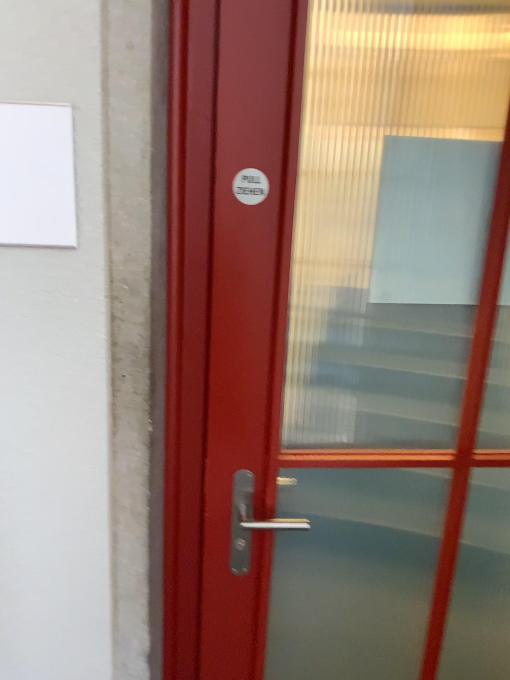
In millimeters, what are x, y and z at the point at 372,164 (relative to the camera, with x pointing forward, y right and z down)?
(998, 209, -297)

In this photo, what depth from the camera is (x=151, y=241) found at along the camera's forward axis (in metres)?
0.88

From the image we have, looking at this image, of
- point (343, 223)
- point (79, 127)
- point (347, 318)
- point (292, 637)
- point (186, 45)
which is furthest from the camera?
point (292, 637)

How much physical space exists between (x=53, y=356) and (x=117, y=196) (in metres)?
0.29

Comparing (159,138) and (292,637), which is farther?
(292,637)

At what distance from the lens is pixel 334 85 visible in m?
0.93

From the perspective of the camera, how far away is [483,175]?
1.01 metres

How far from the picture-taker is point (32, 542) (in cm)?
103

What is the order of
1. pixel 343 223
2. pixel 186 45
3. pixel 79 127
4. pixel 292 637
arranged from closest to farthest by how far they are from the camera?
pixel 79 127 → pixel 186 45 → pixel 343 223 → pixel 292 637

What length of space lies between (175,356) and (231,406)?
0.47 feet

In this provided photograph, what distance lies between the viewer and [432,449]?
1.13m

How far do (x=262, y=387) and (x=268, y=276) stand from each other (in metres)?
0.21

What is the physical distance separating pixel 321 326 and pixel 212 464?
1.11 feet

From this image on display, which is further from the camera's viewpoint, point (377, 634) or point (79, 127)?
point (377, 634)

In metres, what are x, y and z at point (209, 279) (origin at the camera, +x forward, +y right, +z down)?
(1.00, -0.08, -0.09)

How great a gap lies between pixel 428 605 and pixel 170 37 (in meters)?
1.20

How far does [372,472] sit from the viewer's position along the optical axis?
1.10 m

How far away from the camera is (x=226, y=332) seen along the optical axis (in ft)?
3.33

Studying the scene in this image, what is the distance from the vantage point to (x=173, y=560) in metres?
1.14

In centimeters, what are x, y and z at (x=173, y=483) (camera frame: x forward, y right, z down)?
(110, -16, 29)

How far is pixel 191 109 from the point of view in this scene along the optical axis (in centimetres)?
94

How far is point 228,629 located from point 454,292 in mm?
826

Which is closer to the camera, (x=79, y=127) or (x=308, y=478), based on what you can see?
(x=79, y=127)
